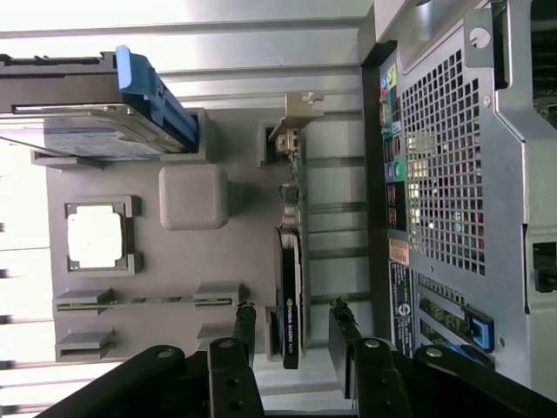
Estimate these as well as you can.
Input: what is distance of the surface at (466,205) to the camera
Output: 17.1 centimeters.
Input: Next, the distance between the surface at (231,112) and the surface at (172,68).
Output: 6.3 centimeters.
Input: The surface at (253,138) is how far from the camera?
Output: 28.7 centimeters.
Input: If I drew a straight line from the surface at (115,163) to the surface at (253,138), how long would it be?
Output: 11.6 centimeters.
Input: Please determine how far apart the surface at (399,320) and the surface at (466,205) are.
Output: 14.7 centimeters.
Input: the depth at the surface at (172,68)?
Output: 28.9 centimeters.
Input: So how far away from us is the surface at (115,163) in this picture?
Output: 28.2 centimeters.
